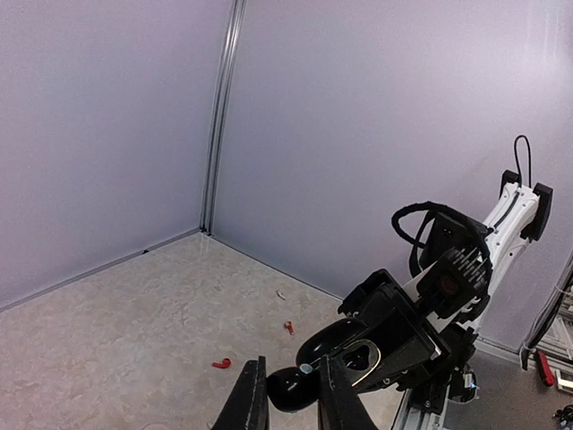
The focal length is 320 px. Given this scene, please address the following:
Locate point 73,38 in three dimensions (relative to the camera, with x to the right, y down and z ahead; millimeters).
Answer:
(-419, -346, 453)

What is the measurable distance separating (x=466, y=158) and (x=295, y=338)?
0.530 m

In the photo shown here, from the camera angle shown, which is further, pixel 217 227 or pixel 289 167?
pixel 217 227

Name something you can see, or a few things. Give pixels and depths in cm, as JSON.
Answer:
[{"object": "case", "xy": [358, 351], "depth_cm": 19.1}, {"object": "black earbud", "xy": [292, 392], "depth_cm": 8.4}]

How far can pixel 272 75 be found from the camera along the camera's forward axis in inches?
31.33

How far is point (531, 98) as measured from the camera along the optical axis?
502mm

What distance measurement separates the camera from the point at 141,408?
0.384 m

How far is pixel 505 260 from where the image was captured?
0.411 metres

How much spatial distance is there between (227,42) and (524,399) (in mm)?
1187

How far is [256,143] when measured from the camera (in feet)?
2.867

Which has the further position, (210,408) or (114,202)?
(114,202)

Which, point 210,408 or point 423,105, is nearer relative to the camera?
point 210,408

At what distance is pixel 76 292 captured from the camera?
575 millimetres

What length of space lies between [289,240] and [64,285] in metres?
0.609

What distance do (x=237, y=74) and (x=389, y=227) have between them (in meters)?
0.594

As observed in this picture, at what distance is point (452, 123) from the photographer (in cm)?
60.9

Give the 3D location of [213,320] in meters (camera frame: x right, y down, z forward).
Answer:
(-0.152, 0.215, 0.616)

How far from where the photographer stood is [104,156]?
62.8cm
